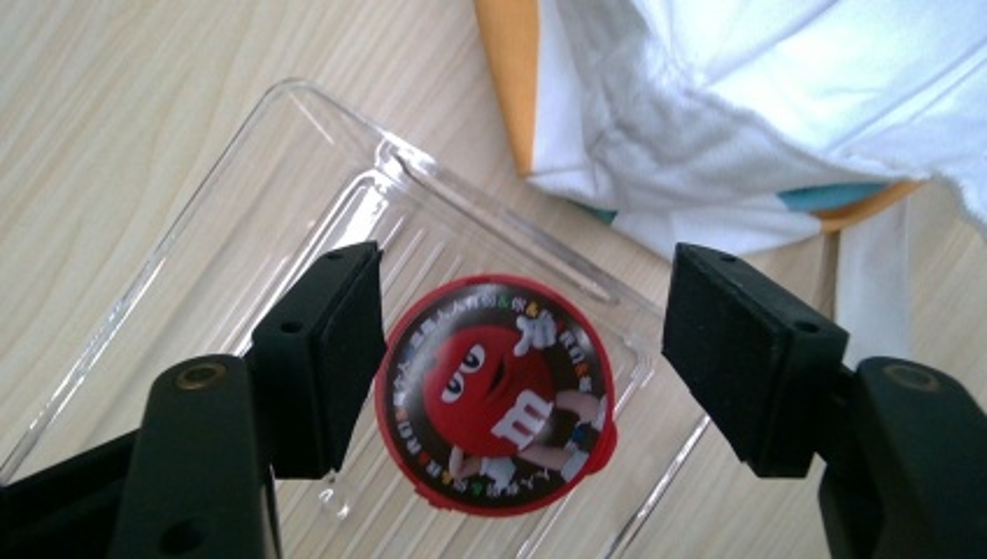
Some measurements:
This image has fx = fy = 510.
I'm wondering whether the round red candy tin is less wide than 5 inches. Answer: yes
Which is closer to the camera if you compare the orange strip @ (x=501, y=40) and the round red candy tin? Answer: the round red candy tin
